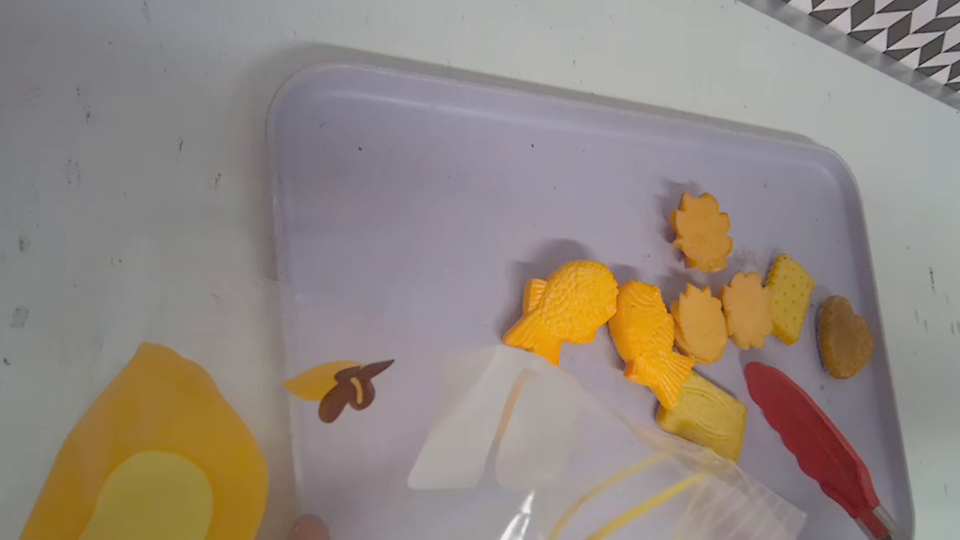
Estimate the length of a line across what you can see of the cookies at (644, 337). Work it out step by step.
Real size ≈ 6.3 cm
Edge pixels: (620, 290), (677, 401)
Size in pixels = √((677 − 620)² + (401 − 290)²) = 125 px
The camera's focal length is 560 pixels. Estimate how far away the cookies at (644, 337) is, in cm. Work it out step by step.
Depth = focal length × real size ÷ size in pixels = 560 × 6.3 ÷ 125 = 28.2 cm
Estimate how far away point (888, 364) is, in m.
0.402
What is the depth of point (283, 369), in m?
0.220
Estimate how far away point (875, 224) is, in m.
0.439
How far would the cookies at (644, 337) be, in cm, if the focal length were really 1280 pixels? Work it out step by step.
Depth = focal length × real size ÷ size in pixels = 1280 × 6.3 ÷ 125 = 64.5 cm
